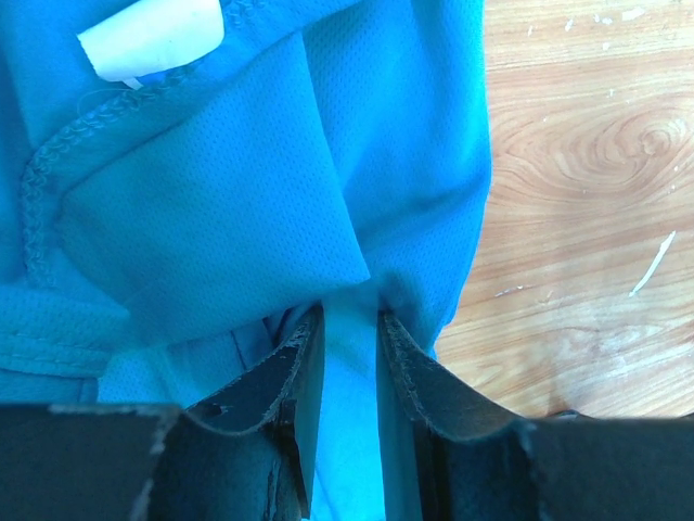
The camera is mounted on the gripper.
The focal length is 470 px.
Given 7 in, is pixel (185, 239) nearer the camera than that? Reply YES or NO.
YES
Given 10 in, is pixel (428, 199) nearer the camera than that? Reply YES or NO.
YES
Given 2 in, is pixel (408, 40) nearer the camera than that? Reply YES or NO.
NO
Given 2.3 in, is pixel (258, 312) nearer the camera than that? Reply YES or NO.
NO
